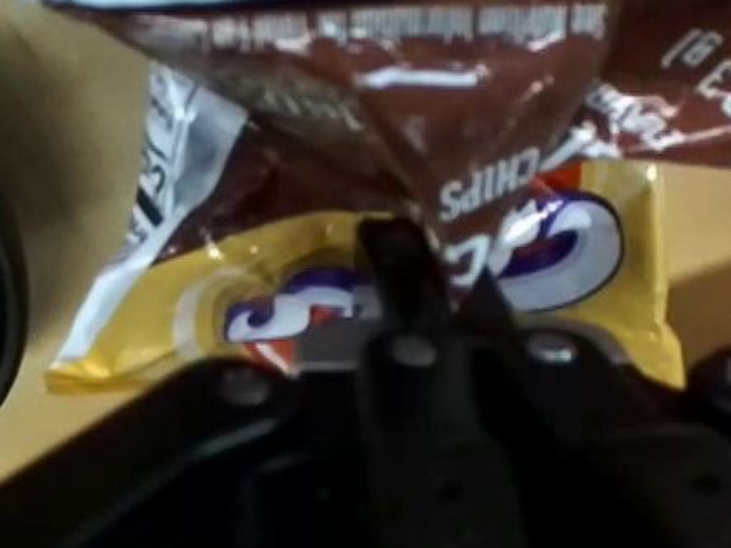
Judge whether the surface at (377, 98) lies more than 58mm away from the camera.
Yes
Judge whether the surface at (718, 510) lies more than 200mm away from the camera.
No
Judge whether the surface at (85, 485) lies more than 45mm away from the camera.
Yes
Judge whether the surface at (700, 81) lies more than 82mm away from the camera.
Yes
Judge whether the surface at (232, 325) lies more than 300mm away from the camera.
No
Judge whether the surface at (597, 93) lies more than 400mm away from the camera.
No
